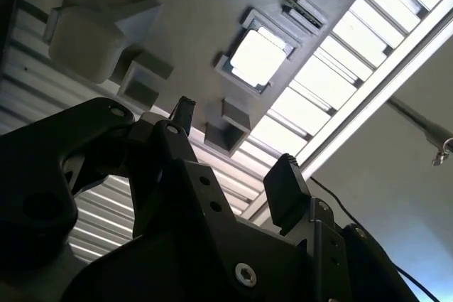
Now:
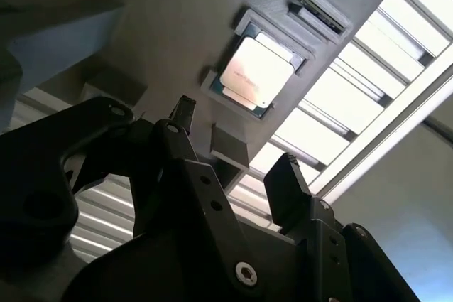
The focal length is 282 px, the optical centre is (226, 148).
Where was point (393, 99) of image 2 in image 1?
[363, 82]
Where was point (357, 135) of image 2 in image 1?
[336, 110]
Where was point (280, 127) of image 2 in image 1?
[275, 103]
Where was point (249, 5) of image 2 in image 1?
[253, 6]
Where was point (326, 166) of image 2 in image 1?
[312, 137]
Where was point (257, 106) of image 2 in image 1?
[258, 84]
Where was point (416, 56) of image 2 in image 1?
[381, 48]
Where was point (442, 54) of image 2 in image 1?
[399, 46]
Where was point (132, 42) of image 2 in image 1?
[164, 32]
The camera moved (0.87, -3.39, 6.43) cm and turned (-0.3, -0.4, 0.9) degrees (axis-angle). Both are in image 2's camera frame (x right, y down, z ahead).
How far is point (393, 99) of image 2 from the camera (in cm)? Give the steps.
Match in image 1: (363, 82)
Lens distortion: small
Corrected for the turn = (363, 82) rotated by (0.3, 0.4, -0.9) degrees = (365, 78)
Disparity in x = 365 - 393 = -28 px
Pixels from centre = 365 - 226 = 139 px
Depth = (focal length × move right - pixels from centre × move ahead) / disparity = (282 × 0.87 - 139 × 6.43) / (-28) = (245.34 - 893.77) / (-28) = -648.43 / (-28) = 23.2 cm
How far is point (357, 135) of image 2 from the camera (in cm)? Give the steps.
Match in image 1: (336, 110)
Lens distortion: small
Corrected for the turn = (336, 110) rotated by (0.3, 0.4, -0.9) degrees = (338, 107)
Disparity in y = 107 - 135 = -28 px
Pixels from centre = 107 - 148 = -41 px
Depth = (focal length × move down - pixels from centre × move ahead) / disparity = (282 × (-3.39) - (-41) × 6.43) / (-28) = (-955.98 - (-263.63)) / (-28) = -692.35 / (-28) = 24.7 cm
